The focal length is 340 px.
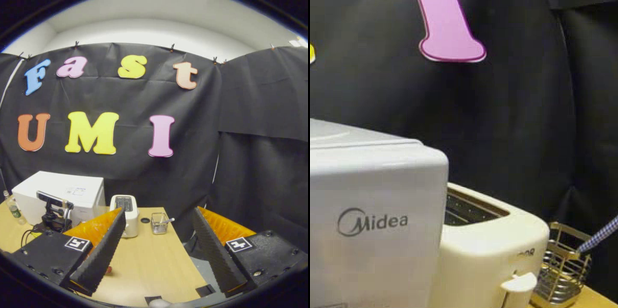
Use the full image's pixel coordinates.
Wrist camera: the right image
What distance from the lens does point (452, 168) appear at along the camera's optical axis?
700mm

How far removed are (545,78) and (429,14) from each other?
359 millimetres

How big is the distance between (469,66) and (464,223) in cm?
51.7

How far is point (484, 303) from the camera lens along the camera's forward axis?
0.235 metres

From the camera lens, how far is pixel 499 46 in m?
0.781

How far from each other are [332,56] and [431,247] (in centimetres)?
51.7

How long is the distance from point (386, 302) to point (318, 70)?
0.511 m

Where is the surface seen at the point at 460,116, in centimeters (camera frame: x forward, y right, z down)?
(71.0, -0.3, -8.7)

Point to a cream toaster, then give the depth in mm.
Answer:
[484,281], 230 mm

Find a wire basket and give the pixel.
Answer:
(562, 271)

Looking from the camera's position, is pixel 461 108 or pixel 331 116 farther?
pixel 461 108

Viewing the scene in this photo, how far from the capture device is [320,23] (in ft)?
1.749

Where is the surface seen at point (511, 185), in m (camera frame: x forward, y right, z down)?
(0.809, 0.120, 0.078)

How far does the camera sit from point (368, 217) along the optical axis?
0.385 feet

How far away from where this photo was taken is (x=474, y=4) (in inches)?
29.24

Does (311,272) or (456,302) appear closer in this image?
(311,272)

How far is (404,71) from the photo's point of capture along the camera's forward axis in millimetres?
630

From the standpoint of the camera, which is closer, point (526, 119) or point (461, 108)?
point (461, 108)

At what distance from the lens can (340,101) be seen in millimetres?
552
